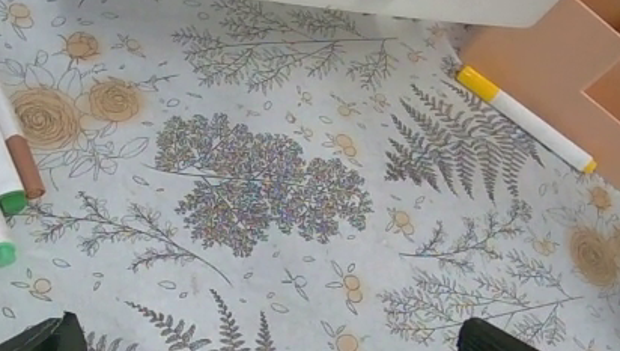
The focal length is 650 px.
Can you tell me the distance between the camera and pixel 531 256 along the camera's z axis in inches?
16.91

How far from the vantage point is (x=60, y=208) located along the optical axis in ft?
1.023

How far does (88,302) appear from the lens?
29.3 centimetres

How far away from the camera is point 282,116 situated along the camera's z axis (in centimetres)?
40.2

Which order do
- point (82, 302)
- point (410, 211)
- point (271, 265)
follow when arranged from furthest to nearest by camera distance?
point (410, 211) → point (271, 265) → point (82, 302)

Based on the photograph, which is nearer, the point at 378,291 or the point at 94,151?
the point at 94,151

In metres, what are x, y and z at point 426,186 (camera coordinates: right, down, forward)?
(0.074, 0.008, 0.422)

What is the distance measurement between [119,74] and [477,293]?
0.810ft

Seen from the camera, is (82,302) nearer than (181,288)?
Yes

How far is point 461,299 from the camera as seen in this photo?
15.19 inches

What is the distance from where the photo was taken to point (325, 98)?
42.5cm

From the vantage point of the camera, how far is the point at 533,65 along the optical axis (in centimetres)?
47.7

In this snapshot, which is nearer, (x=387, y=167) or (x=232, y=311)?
(x=232, y=311)

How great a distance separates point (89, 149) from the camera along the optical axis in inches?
13.18

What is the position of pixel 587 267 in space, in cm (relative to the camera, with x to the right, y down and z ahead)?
(18.9, 6.3, 44.6)

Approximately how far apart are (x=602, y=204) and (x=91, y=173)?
36.5 centimetres

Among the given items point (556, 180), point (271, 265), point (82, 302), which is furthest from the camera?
point (556, 180)

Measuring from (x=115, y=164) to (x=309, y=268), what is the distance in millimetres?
117

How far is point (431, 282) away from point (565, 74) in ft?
0.625

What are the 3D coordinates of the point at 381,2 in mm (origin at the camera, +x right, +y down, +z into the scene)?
(37, -91, 358)

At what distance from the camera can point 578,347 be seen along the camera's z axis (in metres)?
0.406

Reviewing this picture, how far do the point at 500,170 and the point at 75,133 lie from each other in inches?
11.14

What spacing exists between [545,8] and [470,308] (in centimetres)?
18.5
